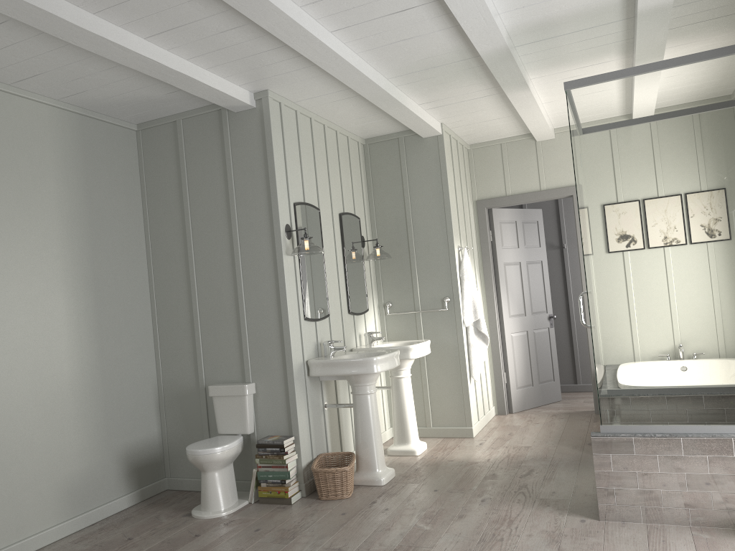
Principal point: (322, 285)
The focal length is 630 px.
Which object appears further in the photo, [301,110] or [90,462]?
[301,110]

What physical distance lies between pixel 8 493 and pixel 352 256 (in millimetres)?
3059

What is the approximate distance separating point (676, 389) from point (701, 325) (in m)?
0.35

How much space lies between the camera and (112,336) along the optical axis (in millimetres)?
4428

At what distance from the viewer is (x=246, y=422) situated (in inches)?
171

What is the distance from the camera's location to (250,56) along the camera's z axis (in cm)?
375

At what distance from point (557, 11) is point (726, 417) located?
2.32 m

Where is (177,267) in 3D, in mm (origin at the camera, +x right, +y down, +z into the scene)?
(-1080, -135, 4712)

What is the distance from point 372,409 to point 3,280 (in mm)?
2505

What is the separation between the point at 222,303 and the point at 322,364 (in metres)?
0.85

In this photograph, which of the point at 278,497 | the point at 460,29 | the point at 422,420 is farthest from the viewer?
the point at 422,420

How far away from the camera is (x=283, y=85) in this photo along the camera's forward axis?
169 inches

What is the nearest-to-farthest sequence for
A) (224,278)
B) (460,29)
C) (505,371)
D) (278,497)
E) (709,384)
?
(709,384)
(460,29)
(278,497)
(224,278)
(505,371)

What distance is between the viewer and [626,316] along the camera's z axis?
3338 millimetres

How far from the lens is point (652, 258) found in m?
3.28

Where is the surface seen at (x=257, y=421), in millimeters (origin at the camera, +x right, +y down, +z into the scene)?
(-460, 951, 4431)

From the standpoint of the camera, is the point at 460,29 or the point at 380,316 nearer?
the point at 460,29

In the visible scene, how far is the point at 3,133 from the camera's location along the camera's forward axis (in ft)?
12.5

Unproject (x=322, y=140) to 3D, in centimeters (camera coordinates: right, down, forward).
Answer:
(0, -117, 511)

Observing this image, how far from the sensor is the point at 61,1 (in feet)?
9.49

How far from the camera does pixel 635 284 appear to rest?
131 inches

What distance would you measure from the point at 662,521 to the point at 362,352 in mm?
2217
